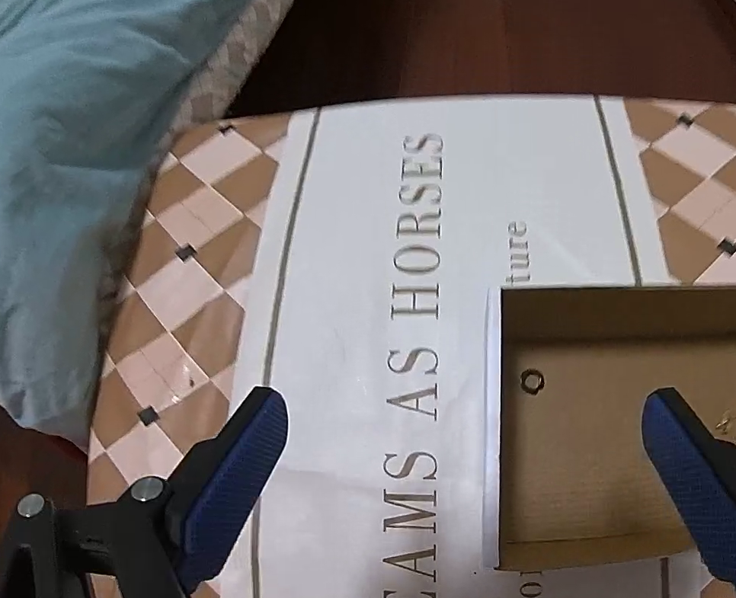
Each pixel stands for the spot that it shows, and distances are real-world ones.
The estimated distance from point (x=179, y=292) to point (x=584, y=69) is 101.9 centimeters.
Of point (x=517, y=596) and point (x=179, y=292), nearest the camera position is point (x=517, y=596).
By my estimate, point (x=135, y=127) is 33.7 centimeters from the camera.
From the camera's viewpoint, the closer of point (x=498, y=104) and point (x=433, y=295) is point (x=433, y=295).
